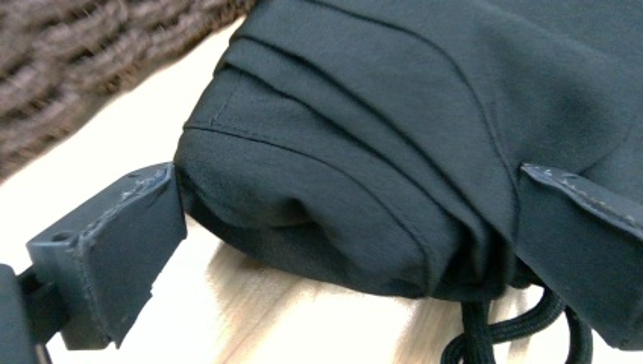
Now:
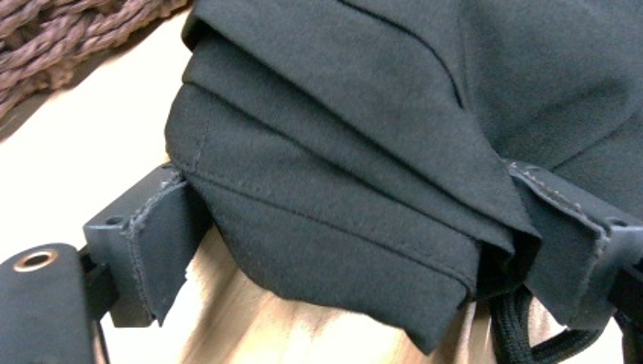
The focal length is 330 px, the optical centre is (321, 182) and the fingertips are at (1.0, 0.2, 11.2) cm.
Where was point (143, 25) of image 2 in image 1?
[196, 36]
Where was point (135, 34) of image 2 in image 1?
[190, 44]
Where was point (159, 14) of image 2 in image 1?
[210, 26]
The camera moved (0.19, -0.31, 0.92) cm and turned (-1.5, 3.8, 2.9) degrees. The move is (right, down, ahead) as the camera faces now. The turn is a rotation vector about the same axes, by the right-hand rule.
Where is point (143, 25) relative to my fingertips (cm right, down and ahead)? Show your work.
In image 1: (196, 36)
Lens distortion: small
Without the rotation = (196, 36) rotated by (1.5, -3.8, -2.9) degrees = (161, 28)
Parallax in x = 161 - 143 = 18 px
Pixels from centre = 161 - 321 = -160 px
Depth = (focal length · move right - pixels from centre · move ahead) / parallax = (330 · 0.19 - (-160) · 0.92) / 18 = (62.7 - (-147.2)) / 18 = 209.9 / 18 = 11.7 cm
Right of the camera = (x - centre x) · depth / focal length = (143 - 321) · 11.7 / 330 = -6.3 cm
Down from the camera = (y - centre y) · depth / focal length = (25 - 182) · 11.7 / 330 = -5.6 cm
From the fingertips = (right, down, depth) - fingertips = (-6.3, -5.6, 11.7) - (1.0, 0.2, 11.2) = (-7.3, -5.8, 0.5) cm
Between the fingers? no
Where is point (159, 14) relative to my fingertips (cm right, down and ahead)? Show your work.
In image 1: (210, 26)
Lens distortion: small
Without the rotation = (210, 26) rotated by (1.5, -3.8, -2.9) degrees = (175, 18)
Parallax in x = 175 - 159 = 16 px
Pixels from centre = 175 - 321 = -146 px
Depth = (focal length · move right - pixels from centre · move ahead) / parallax = (330 · 0.19 - (-146) · 0.92) / 16 = (62.7 - (-134.32)) / 16 = 197.02 / 16 = 12.3 cm
Right of the camera = (x - centre x) · depth / focal length = (159 - 321) · 12.3 / 330 = -6.0 cm
Down from the camera = (y - centre y) · depth / focal length = (14 - 182) · 12.3 / 330 = -6.3 cm
From the fingertips = (right, down, depth) - fingertips = (-6.0, -6.3, 12.3) - (1.0, 0.2, 11.2) = (-7.0, -6.5, 1.1) cm
Between the fingers? no
